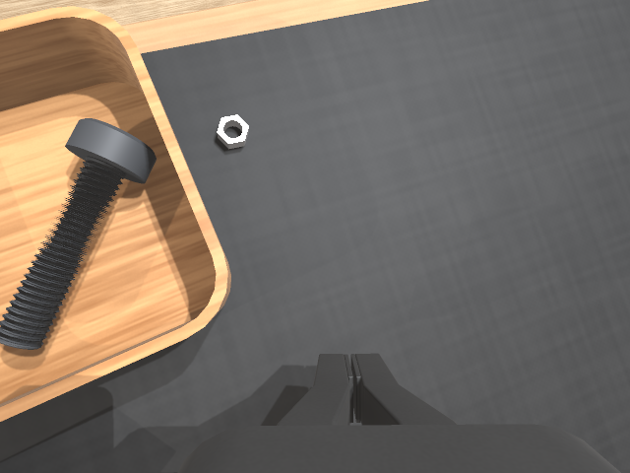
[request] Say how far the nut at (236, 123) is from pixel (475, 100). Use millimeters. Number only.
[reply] 130
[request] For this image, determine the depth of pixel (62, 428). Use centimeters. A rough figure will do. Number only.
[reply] 15
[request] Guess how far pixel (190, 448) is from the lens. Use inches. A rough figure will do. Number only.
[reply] 6
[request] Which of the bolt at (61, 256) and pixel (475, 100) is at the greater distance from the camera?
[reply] pixel (475, 100)
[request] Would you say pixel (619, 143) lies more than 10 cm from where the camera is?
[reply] Yep
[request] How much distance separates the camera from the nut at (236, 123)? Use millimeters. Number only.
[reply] 180
